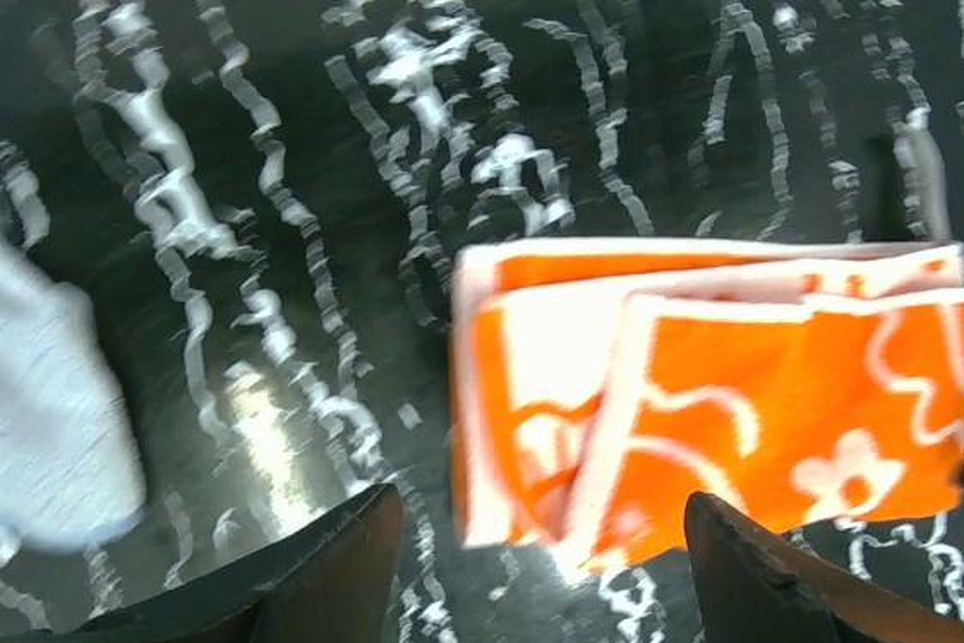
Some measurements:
The cloth at pixel <71, 467> lies to the gripper's left.
The orange towel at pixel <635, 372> lies to the gripper's right.
To be level with the cloth at pixel <71, 467>, the gripper must still advance 60 mm.
In the pointing direction, the distance still to close between the jaws and the orange towel is 116 mm.
